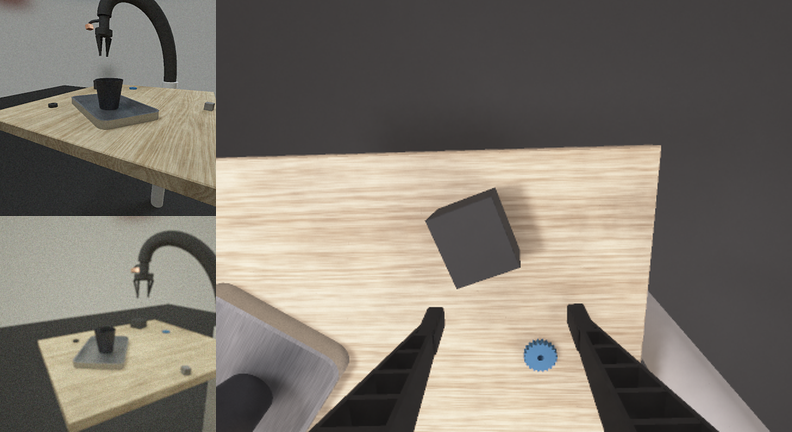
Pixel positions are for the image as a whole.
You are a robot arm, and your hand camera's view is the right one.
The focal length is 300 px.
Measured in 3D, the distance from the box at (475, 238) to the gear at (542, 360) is 0.177 m.
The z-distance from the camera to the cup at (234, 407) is 0.326 m.
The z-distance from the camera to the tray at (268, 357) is 0.358 m.
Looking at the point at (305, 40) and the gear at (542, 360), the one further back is the point at (305, 40).
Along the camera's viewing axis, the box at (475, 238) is 0.264 m out.
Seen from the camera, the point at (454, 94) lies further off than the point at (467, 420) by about 0.742 m.
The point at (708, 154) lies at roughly 1.140 m from the camera.
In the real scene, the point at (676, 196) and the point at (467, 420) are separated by 1.151 m, point to point.
